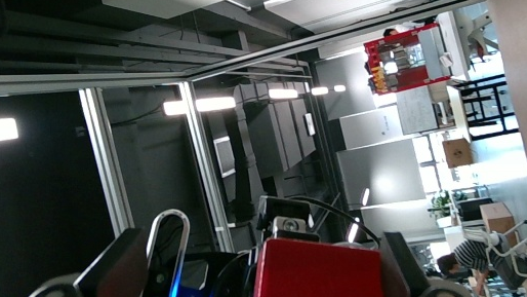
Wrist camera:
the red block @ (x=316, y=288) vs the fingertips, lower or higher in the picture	lower
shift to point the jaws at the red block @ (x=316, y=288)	right by 2cm / down by 4cm
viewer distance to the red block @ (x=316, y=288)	20cm
